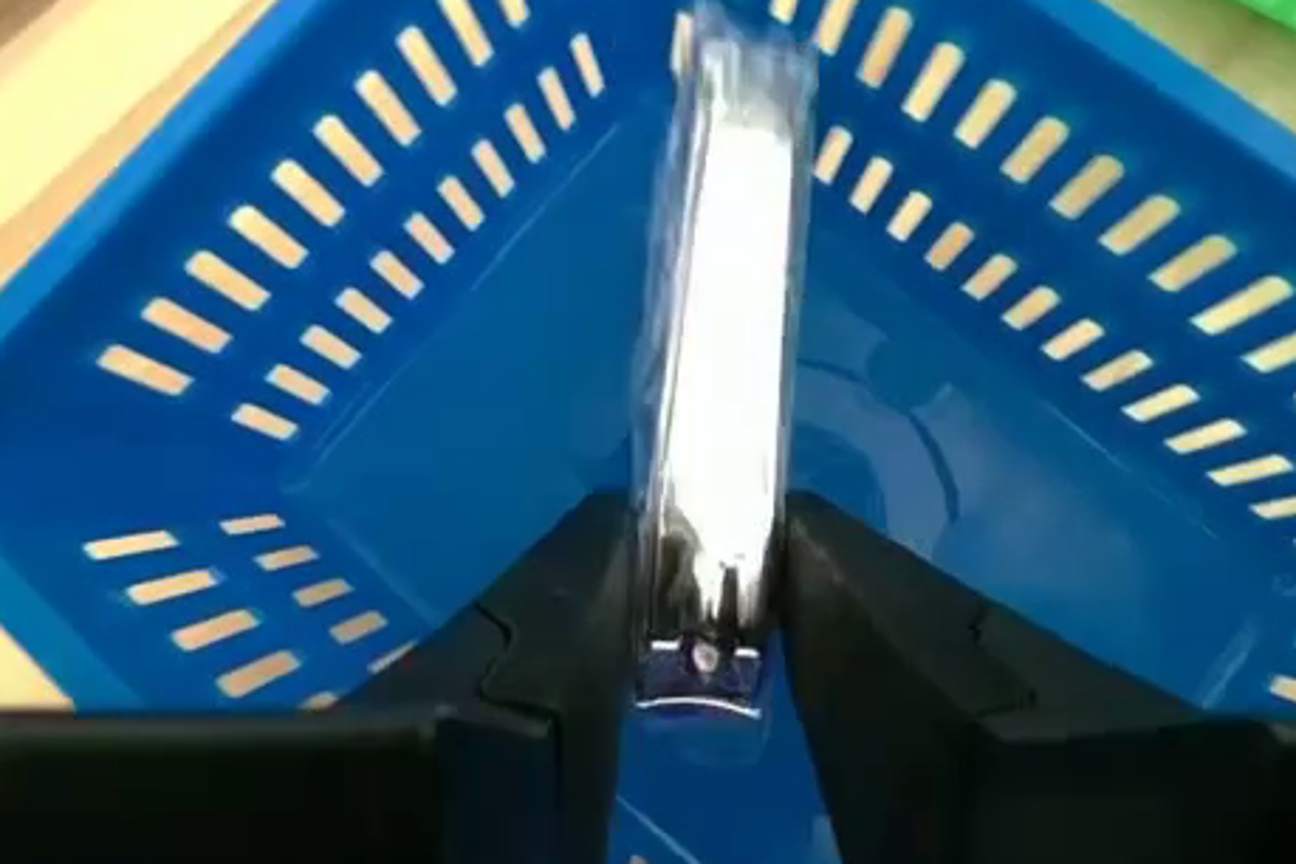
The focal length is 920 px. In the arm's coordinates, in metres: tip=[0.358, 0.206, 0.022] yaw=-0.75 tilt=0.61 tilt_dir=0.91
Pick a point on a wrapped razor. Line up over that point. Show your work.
Wrapped razor: pixel (721, 371)
Spot straight below the gripper: (707, 538)
Offset right in the image ≈ 0.002 m
Offset up in the image ≈ 0.015 m
Image right, in the arm's axes = (cos(yaw), sin(yaw)) = (cos(-0.75), sin(-0.75)) = (0.732, -0.682)
Image up, in the arm's axes = (-sin(yaw), cos(yaw)) = (0.682, 0.732)
Move = offset right · image right + offset up · image up = 0.002 · (0.732, -0.682) + 0.015 · (0.682, 0.732) = (0.012, 0.010) m
Goal = tip + move = (0.358, 0.206) + (0.012, 0.010) = (0.370, 0.216) m
Length of the move = √(0.012² + 0.010²) = 0.016 m
Lined up before moving (within 0.02 m)? 0.016 < 0.02, so yes
